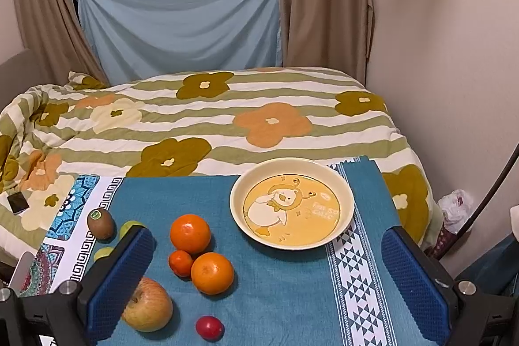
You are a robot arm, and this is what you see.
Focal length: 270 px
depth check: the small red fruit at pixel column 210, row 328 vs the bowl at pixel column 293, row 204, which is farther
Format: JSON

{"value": "bowl"}

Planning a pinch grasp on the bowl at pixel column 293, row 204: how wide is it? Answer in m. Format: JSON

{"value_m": 0.200}

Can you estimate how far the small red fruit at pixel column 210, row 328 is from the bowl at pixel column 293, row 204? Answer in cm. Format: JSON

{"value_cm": 24.9}

